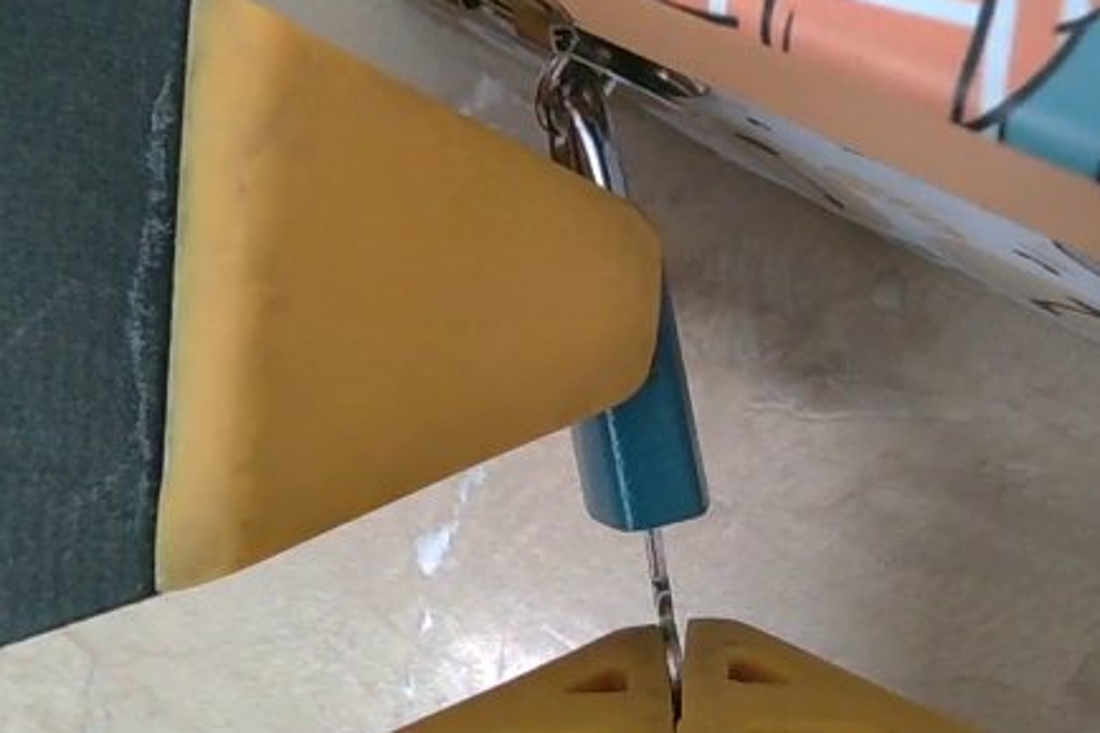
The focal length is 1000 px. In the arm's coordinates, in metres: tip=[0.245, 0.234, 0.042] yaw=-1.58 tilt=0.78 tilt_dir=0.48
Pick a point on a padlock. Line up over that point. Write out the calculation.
Padlock: pixel (639, 440)
Going straight down, the gripper lands at: (789, 640)
Offset right in the image ~ 0.003 m
Offset up in the image ~ 0.020 m
Image right, in the arm's axes = (cos(yaw), sin(yaw)) = (cos(-1.58), sin(-1.58)) = (-0.009, -1.000)
Image up, in the arm's axes = (-sin(yaw), cos(yaw)) = (1.000, -0.009)
Move = offset right * image right + offset up * image up = 0.003 * (-0.009, -1.000) + 0.020 * (1.000, -0.009) = (0.020, -0.003) m
Target = tip + move = (0.245, 0.234) + (0.020, -0.003) = (0.265, 0.231) m
Distance to move = sqrt(0.020**2 + (-0.003)**2) = 0.02022 m
Already lined up (within 0.02 m)? 0.02022 >= 0.02, so no
